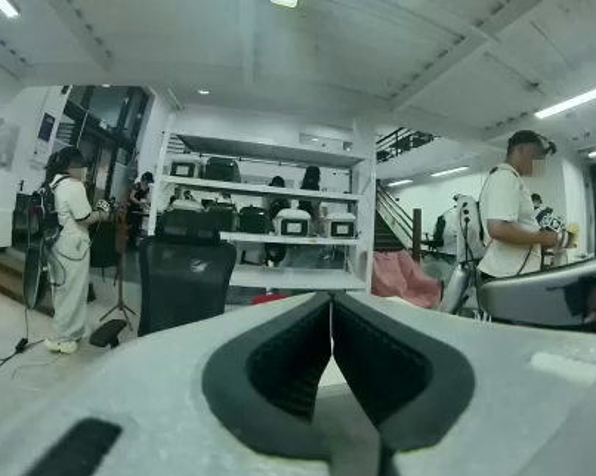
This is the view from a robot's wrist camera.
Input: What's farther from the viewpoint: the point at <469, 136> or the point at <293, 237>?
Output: the point at <469, 136>
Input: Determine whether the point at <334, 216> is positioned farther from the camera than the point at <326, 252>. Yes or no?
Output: no
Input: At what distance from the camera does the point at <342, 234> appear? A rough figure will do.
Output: 2.1m
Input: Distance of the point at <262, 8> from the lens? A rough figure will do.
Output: 1.3m
